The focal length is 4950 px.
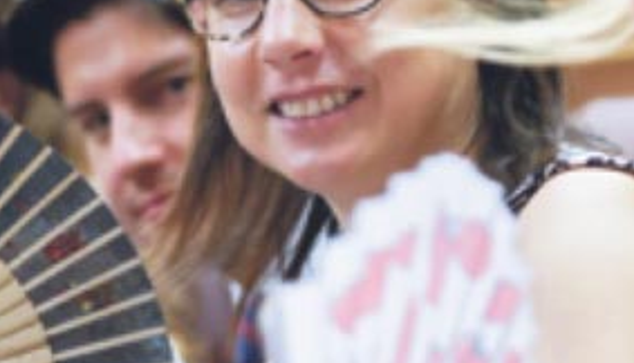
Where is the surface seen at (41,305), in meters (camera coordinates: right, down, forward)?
(-0.17, 0.08, 3.10)

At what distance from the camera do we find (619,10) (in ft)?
7.85

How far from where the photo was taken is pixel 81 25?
13.7 ft

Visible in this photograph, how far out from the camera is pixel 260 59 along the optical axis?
3092 mm

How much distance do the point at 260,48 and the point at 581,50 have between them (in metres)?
0.69

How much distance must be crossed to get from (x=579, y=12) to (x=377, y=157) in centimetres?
59

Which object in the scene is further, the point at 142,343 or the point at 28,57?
the point at 28,57

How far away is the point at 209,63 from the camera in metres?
3.37

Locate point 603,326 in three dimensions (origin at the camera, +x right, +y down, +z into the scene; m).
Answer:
(0.15, 0.08, 2.64)

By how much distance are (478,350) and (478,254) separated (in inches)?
2.2

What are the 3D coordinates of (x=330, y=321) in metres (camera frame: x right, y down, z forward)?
(0.01, 0.07, 2.37)

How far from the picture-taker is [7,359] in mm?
3093

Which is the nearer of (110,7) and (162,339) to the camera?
(162,339)

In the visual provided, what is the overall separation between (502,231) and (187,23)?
1.74 m

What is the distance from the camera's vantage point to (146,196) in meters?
4.15

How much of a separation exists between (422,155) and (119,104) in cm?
110

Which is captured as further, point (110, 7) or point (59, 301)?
point (110, 7)

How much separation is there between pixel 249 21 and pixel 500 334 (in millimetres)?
772

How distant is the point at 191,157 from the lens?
3.54m

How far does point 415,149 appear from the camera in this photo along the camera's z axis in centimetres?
307

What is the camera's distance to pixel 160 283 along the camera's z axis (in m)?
3.64
